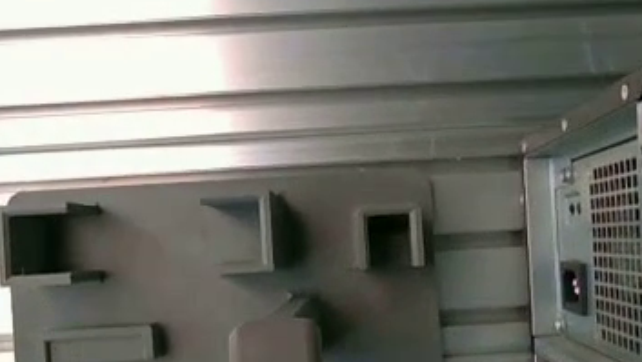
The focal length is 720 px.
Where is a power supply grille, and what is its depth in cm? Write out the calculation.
Position in the image: (622, 270)
Edge pixels: (620, 161), (626, 350)
Size in pixels = sqrt((626 - 620)**2 + (350 - 161)**2) = 189 px
Real size ~ 7.4 cm
Depth = focal length * real size / size in pixels = 720 * 7.4 / 189 = 28.2 cm
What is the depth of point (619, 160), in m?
0.28
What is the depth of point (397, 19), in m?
0.38
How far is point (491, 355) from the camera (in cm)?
37.9
